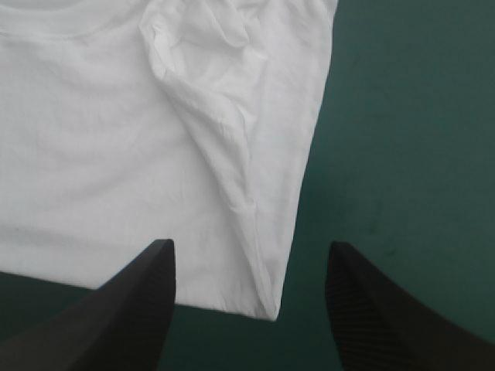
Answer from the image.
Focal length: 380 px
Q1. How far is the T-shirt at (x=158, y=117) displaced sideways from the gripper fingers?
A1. 2.7 inches left or so.

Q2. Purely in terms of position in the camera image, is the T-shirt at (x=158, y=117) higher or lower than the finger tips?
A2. In the camera image, the T-shirt at (x=158, y=117) appears higher than the finger tips.

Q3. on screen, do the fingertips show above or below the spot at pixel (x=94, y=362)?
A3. The fingertips appear above the spot at pixel (x=94, y=362) in the photo.

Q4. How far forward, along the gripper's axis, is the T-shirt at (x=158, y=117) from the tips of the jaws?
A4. The T-shirt at (x=158, y=117) is 7.3 inches ahead.

